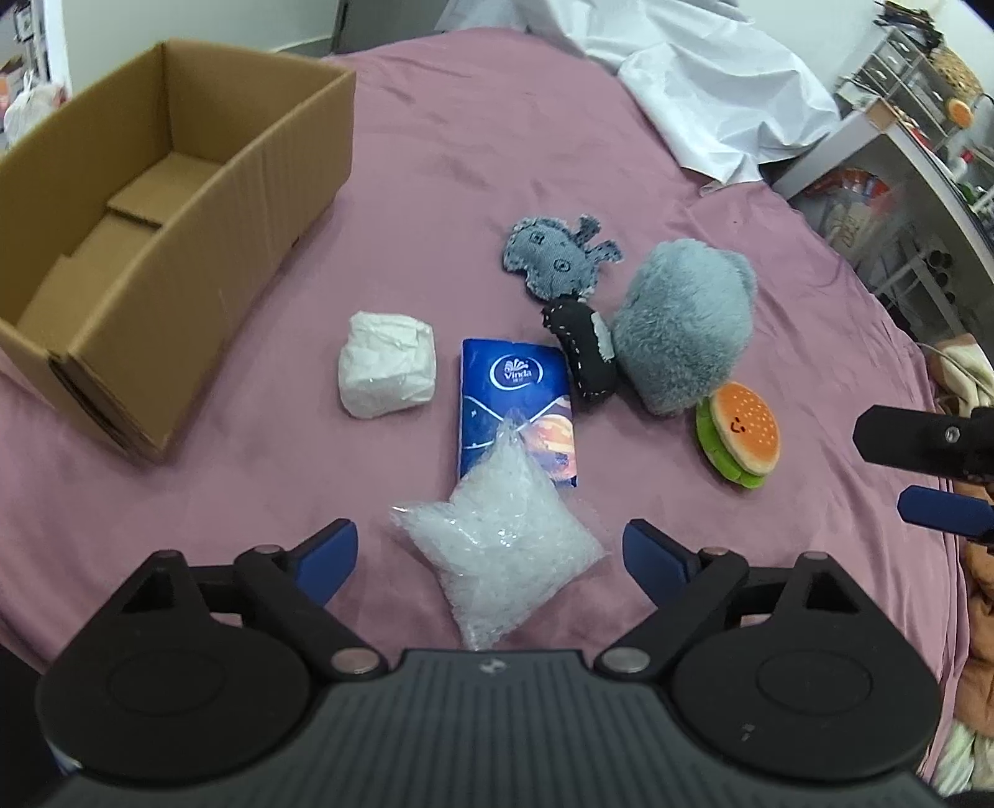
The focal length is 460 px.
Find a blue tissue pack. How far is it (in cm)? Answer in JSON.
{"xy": [522, 380], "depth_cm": 20.9}
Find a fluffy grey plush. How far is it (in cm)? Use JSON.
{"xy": [681, 329], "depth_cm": 19.9}
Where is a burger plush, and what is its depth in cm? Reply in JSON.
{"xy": [737, 424], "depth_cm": 22.4}
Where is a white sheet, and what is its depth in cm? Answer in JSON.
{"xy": [730, 99], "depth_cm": 51.3}
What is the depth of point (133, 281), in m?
0.103
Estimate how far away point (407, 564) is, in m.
0.180
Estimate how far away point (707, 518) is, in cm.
22.1
